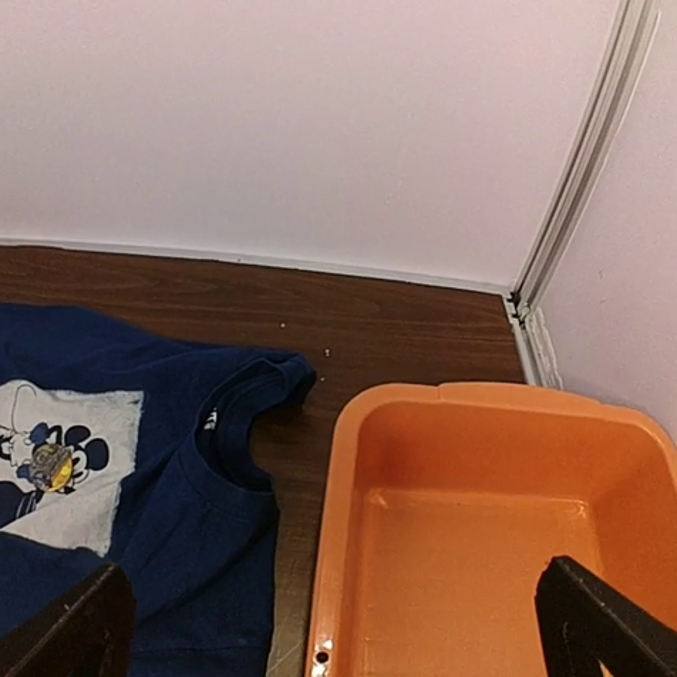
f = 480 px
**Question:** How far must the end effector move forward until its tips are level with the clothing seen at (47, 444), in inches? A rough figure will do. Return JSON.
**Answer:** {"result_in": 10}

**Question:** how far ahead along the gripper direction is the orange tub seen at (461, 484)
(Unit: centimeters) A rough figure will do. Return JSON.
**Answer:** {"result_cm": 24}

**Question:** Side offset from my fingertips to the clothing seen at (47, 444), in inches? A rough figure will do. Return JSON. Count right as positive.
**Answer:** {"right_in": -10}

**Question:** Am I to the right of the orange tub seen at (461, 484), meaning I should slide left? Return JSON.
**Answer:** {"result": false}

